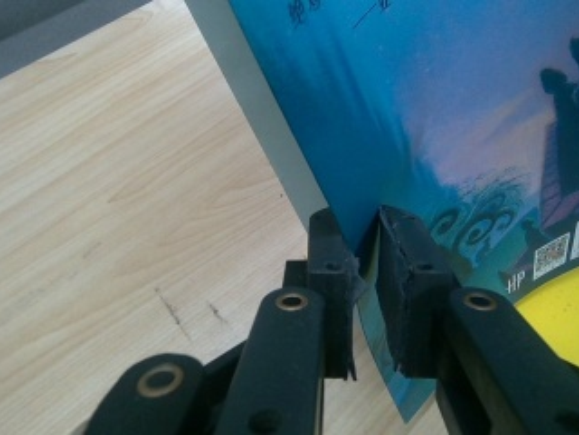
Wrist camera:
(1) Point (194, 42) or point (174, 280): which one is farther away from the camera?
Solution: Point (194, 42)
(2) So how far away from us is point (438, 359) in this picture?
Solution: Approximately 7.3 cm
(3) From where the camera is, is point (176, 165) the more distant one compared to point (8, 348)? (Y/N)
Solution: Y
